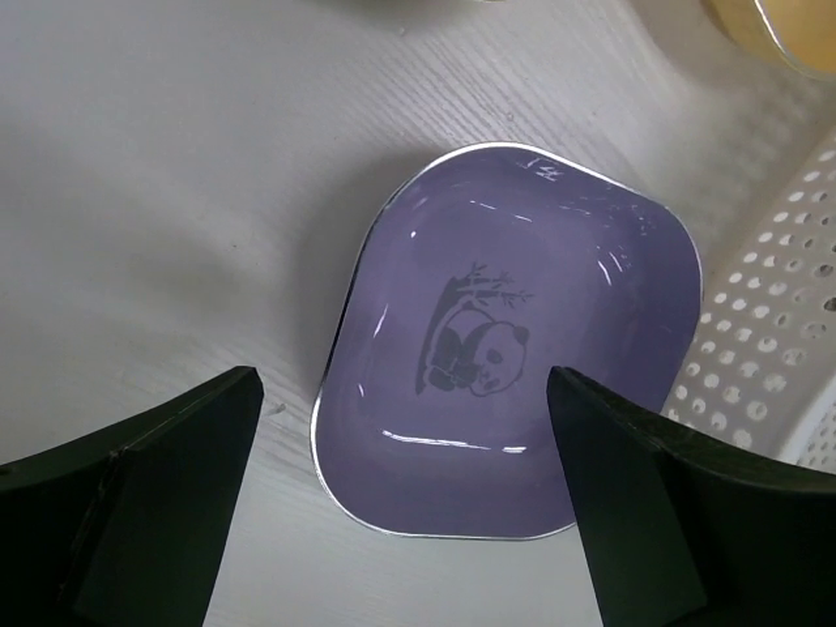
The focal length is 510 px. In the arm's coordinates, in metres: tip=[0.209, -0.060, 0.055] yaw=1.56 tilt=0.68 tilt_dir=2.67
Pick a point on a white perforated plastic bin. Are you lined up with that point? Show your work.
White perforated plastic bin: pixel (755, 382)
Where the gripper would land, going straight down: (365, 332)
Offset right in the image ≈ 0.131 m
Offset up in the image ≈ -0.018 m
Image right, in the arm's axes = (cos(yaw), sin(yaw)) = (cos(1.56), sin(1.56)) = (0.011, 1.000)
Image up, in the arm's axes = (-sin(yaw), cos(yaw)) = (-1.000, 0.011)
Move = offset right * image right + offset up * image up = 0.131 * (0.011, 1.000) + (-0.018) * (-1.000, 0.011) = (0.019, 0.131) m
New position = tip + move = (0.209, -0.060) + (0.019, 0.131) = (0.228, 0.071) m
Length of the move = sqrt(0.019^2 + 0.131^2) = 0.132 m
Lined up (within 0.02 m)? 0.132 >= 0.02, so no
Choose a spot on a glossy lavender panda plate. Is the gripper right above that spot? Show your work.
Glossy lavender panda plate: pixel (510, 264)
Where the gripper would land, going straight down: (365, 332)
Offset right in the image ≈ 0.060 m
Offset up in the image ≈ 0.021 m
Image right, in the arm's axes = (cos(yaw), sin(yaw)) = (cos(1.56), sin(1.56)) = (0.011, 1.000)
Image up, in the arm's axes = (-sin(yaw), cos(yaw)) = (-1.000, 0.011)
Move = offset right * image right + offset up * image up = 0.060 * (0.011, 1.000) + 0.021 * (-1.000, 0.011) = (-0.020, 0.060) m
New position = tip + move = (0.209, -0.060) + (-0.020, 0.060) = (0.189, 0.000) m
Length of the move = sqrt((-0.020)^2 + 0.060^2) = 0.063 m
Lined up (within 0.02 m)? 0.063 >= 0.02, so no
